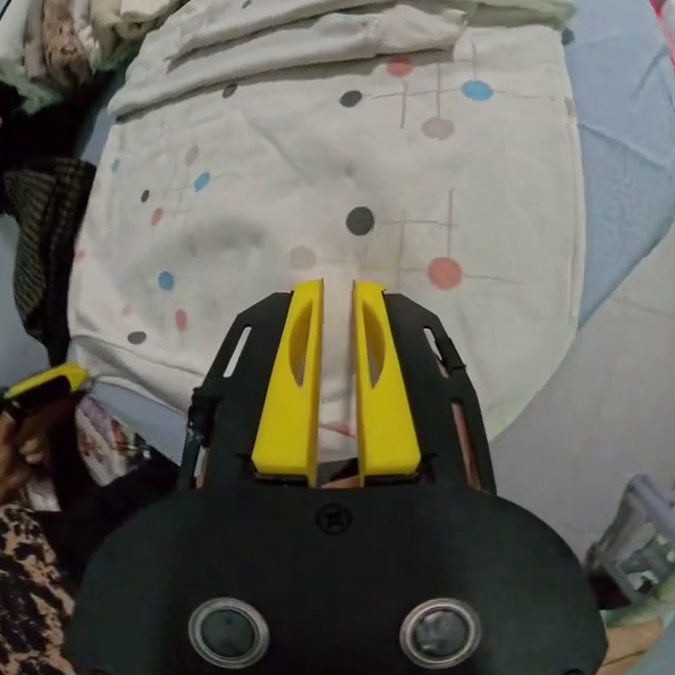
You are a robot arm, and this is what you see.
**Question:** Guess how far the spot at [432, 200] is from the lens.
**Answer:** The spot at [432, 200] sits about 146 mm away.

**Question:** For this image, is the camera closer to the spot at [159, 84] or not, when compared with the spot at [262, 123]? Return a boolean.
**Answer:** false

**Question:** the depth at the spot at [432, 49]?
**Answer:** Its depth is about 135 mm.

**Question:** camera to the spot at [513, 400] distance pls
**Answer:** 148 mm.

